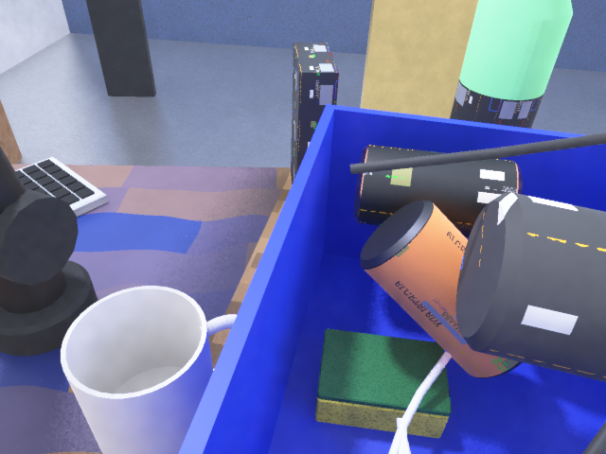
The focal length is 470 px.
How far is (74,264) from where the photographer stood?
1.458 ft

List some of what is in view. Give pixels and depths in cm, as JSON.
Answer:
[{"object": "mug", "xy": [136, 359], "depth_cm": 38.0}, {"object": "sponge", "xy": [381, 382], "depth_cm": 35.0}, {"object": "can", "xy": [434, 184], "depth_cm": 35.7}]

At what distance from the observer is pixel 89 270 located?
48.9 cm

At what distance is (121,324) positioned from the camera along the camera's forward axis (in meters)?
0.351

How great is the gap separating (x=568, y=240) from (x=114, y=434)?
283mm

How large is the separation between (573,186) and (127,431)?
39.6 centimetres

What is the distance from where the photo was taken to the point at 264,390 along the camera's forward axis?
286mm

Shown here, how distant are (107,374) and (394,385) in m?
0.216

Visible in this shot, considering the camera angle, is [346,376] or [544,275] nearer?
[544,275]

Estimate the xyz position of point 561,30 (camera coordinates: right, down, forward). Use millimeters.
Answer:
(244, -185, 447)

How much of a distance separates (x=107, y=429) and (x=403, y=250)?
217 mm

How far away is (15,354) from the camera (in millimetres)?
399

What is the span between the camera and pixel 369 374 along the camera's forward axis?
1.164ft

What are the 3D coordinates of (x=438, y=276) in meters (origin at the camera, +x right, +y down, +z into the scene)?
(0.087, 0.032, 0.304)

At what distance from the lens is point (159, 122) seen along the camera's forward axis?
251.0 cm

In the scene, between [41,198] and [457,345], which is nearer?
[457,345]

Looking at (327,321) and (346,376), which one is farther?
(327,321)

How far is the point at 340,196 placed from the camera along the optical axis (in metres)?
0.467
